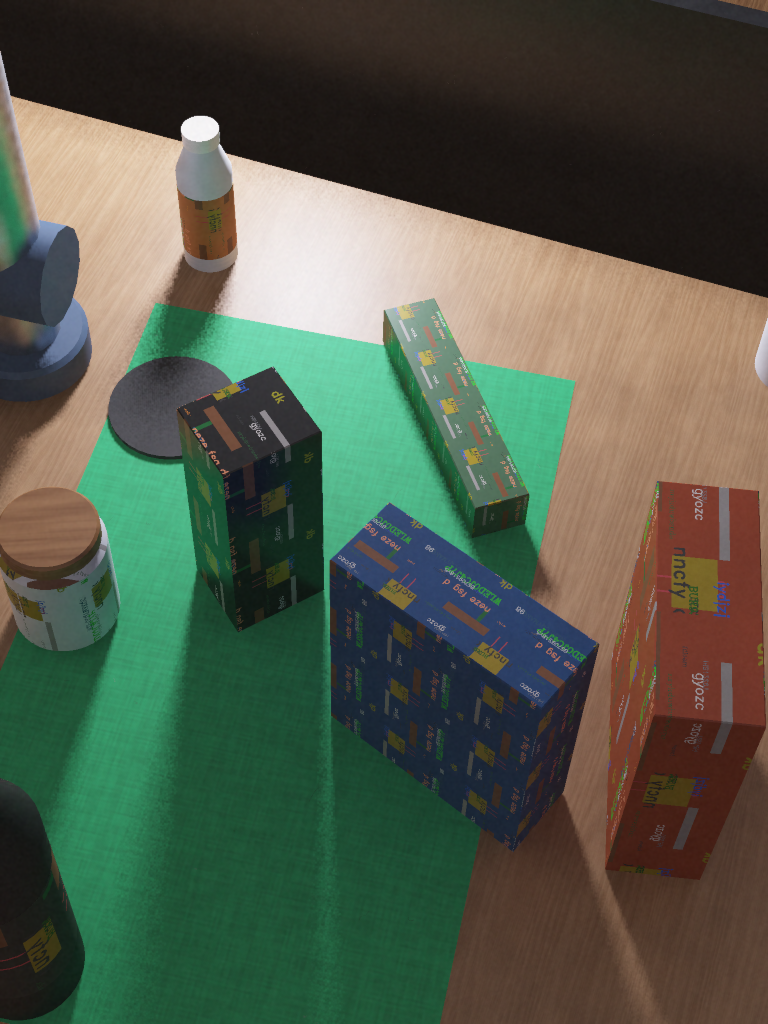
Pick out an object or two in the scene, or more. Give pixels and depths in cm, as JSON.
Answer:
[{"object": "box", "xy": [254, 496], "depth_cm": 108.6}, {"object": "coaster", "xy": [157, 401], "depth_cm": 132.4}]

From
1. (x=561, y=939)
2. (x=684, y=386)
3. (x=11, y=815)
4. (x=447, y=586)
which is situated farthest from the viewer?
(x=684, y=386)

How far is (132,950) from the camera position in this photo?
1.063 meters

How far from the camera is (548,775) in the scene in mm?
1064

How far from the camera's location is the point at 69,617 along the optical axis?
3.776ft

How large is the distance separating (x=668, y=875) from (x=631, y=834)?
6.4 centimetres

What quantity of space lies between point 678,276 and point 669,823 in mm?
559

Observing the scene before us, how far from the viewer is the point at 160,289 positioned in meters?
1.401

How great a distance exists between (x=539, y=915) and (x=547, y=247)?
2.004 ft

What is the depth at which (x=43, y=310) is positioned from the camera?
48.97 inches

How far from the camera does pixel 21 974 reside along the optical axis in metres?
0.977

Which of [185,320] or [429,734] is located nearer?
[429,734]

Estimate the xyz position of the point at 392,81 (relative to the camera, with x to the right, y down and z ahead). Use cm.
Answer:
(0.8, -38.8, 149.3)

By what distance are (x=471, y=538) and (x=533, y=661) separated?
0.980 feet

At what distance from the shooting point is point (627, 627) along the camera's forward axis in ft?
3.649

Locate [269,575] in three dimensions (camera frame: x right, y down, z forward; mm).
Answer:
(-81, 45, 1169)

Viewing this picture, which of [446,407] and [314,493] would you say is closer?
[314,493]

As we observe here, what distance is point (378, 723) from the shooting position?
1.118m
